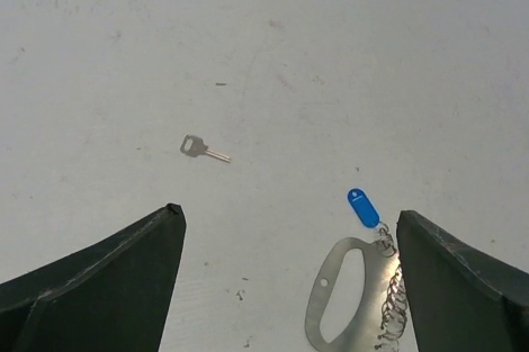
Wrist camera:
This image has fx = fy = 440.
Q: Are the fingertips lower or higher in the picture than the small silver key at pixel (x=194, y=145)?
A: Lower.
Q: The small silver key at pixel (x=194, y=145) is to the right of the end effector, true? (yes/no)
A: No
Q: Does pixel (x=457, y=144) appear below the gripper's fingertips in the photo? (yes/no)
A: No.
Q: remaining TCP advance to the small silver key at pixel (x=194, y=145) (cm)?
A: About 22.3 cm.
